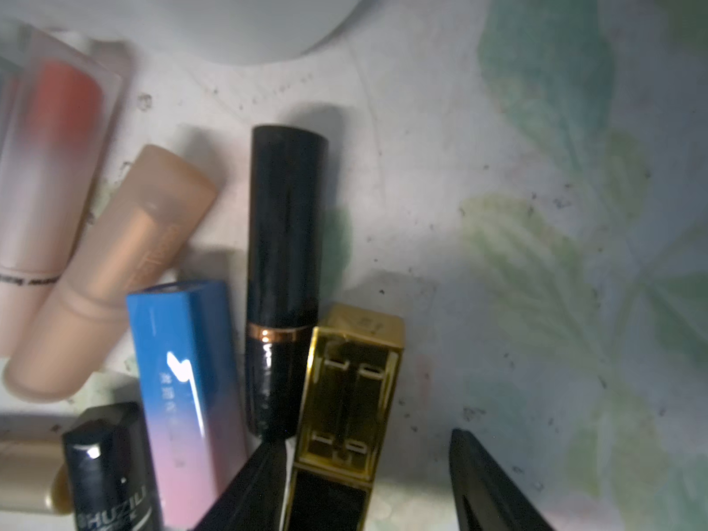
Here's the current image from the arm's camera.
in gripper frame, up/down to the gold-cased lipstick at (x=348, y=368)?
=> Measured in the wrist cam image, the gold-cased lipstick at (x=348, y=368)'s vertical distance from the end effector's aim line is 1.3 inches up.
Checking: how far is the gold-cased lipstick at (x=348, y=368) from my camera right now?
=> In camera coordinates, the gold-cased lipstick at (x=348, y=368) has a depth of 3.1 inches.
